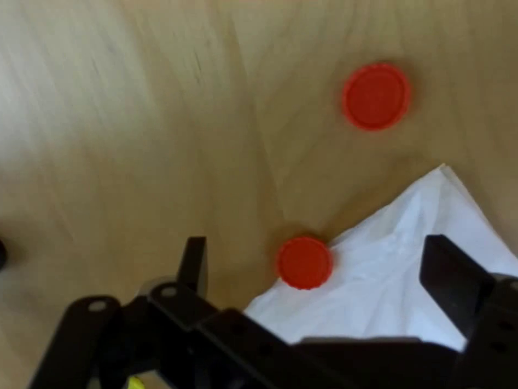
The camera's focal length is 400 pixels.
Grasp planning: width of the red disc at [304, 262]? Give it in inches. -> 1.3 inches
The white crumpled napkin at [397, 290] from the red disc at [304, 262], distance? Give it in inches. -> 2.4 inches
